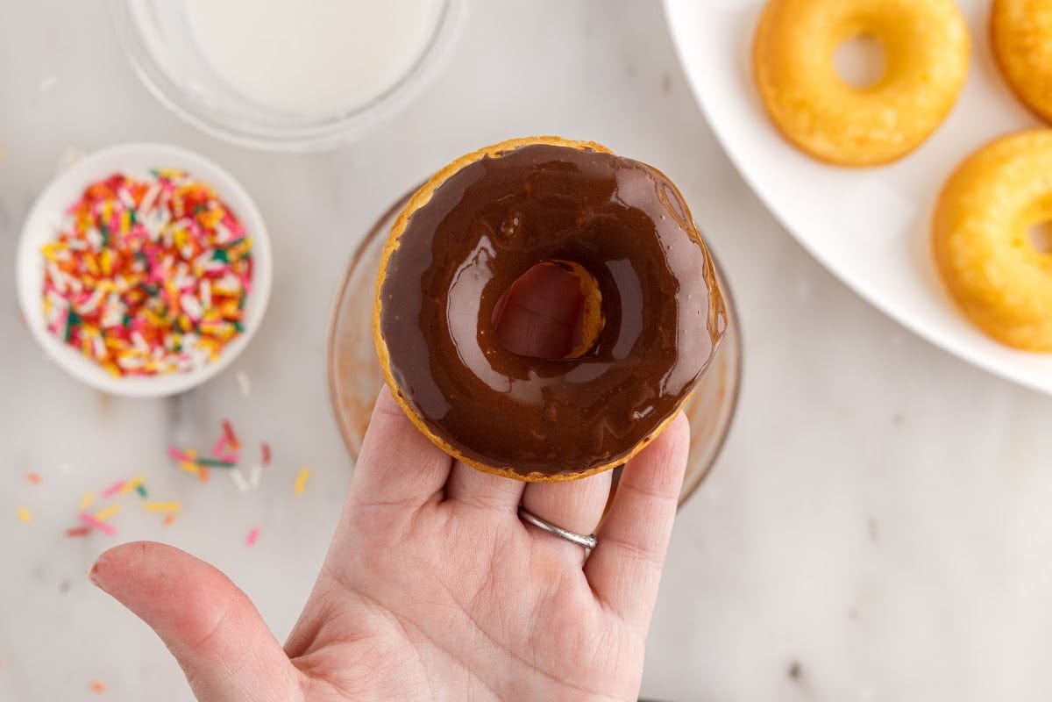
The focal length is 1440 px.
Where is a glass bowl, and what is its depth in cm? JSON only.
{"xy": [368, 378], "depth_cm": 43.3}
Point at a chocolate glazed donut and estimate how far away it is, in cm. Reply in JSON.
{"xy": [616, 289], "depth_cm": 34.6}
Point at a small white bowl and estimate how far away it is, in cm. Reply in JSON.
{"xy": [69, 196], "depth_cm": 44.0}
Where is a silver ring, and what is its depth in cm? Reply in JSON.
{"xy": [557, 529], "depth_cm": 38.8}
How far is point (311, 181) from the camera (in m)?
0.450
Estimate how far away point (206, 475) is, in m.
0.449
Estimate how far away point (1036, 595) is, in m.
0.464
